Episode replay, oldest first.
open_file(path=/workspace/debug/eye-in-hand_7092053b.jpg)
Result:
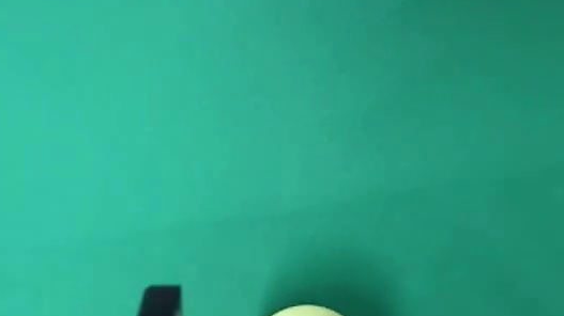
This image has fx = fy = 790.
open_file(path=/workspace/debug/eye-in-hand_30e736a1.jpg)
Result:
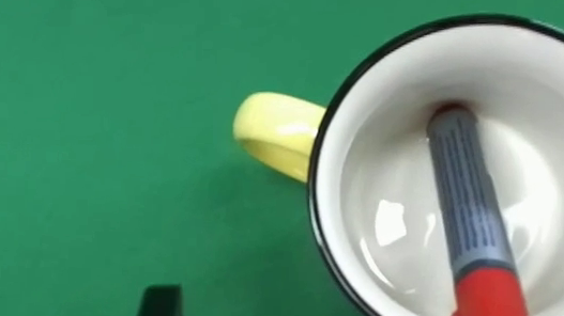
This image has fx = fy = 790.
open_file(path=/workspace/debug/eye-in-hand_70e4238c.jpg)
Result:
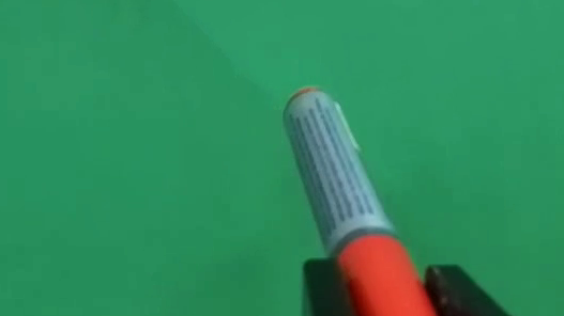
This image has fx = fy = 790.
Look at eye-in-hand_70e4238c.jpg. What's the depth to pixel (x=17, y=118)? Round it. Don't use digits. Fifteen inches.
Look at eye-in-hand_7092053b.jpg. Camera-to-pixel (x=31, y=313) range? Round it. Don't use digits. Twenty-two inches.
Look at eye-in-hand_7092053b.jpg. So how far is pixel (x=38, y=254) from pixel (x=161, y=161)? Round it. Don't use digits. Four inches.
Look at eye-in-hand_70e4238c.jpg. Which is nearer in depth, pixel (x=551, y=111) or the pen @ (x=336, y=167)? The pen @ (x=336, y=167).
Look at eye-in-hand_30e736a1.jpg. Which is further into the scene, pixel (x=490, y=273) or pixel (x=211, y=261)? Pixel (x=211, y=261).
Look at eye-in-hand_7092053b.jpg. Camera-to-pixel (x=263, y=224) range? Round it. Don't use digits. Twenty-one inches.
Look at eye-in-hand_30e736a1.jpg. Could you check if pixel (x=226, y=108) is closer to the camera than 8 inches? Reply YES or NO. NO.
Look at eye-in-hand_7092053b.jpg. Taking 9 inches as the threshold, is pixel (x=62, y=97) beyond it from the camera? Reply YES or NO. YES.
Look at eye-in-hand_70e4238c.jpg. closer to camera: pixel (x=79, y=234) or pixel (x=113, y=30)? Pixel (x=79, y=234).
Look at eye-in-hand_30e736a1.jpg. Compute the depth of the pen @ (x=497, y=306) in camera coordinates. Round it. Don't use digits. Eight inches.
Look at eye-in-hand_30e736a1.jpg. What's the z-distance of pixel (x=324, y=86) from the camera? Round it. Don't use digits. Twelve inches.
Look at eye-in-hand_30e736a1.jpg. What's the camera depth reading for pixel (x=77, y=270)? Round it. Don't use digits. Twelve inches.
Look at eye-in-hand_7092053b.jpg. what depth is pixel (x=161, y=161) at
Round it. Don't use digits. Twenty-one inches.
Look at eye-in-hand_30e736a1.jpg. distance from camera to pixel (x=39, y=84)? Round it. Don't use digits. Thirteen inches.
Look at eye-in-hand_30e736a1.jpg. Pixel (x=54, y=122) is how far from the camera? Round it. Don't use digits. Thirteen inches.
